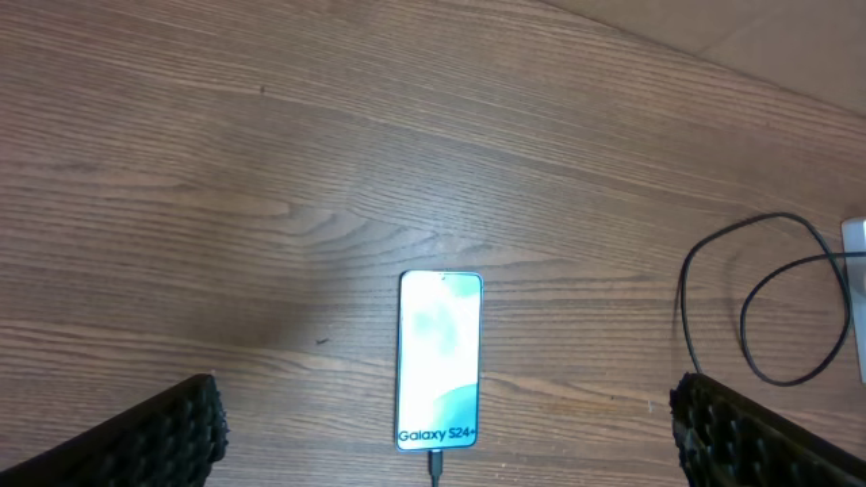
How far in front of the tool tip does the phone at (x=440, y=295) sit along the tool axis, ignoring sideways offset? 26.2 centimetres
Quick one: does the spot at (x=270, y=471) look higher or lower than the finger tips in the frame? lower
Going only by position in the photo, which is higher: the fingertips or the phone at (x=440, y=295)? the phone at (x=440, y=295)
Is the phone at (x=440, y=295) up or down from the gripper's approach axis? down
